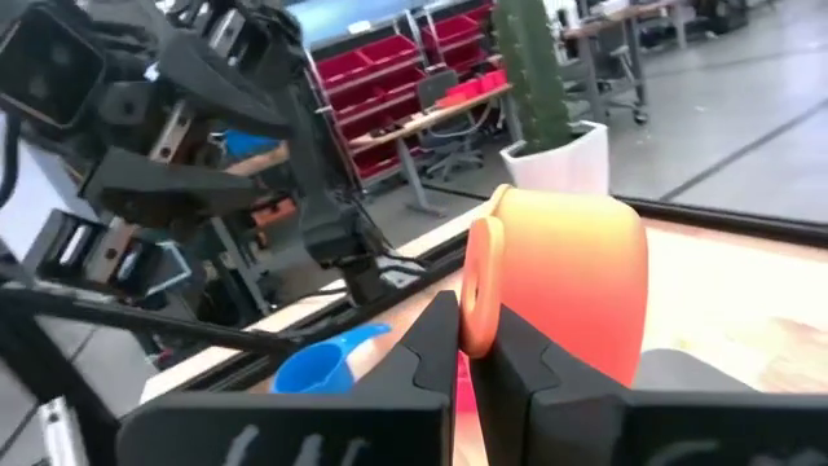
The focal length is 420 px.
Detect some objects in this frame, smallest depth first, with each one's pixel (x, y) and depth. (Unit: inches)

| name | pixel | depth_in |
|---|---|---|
| gray object | [659, 369] | 9.9 |
| wooden desk | [749, 310] | 14.2 |
| blue cup | [320, 368] | 18.0 |
| green cactus | [525, 40] | 19.9 |
| white plant pot | [581, 166] | 20.1 |
| red storage bin | [470, 89] | 128.4 |
| red storage bin | [370, 163] | 143.6 |
| red storage bin | [337, 71] | 144.2 |
| office chair | [450, 141] | 146.0 |
| red storage bin | [356, 102] | 146.9 |
| red storage bin | [403, 83] | 150.4 |
| red storage bin | [393, 51] | 152.7 |
| red storage bin | [457, 30] | 162.6 |
| red storage bin | [465, 58] | 164.7 |

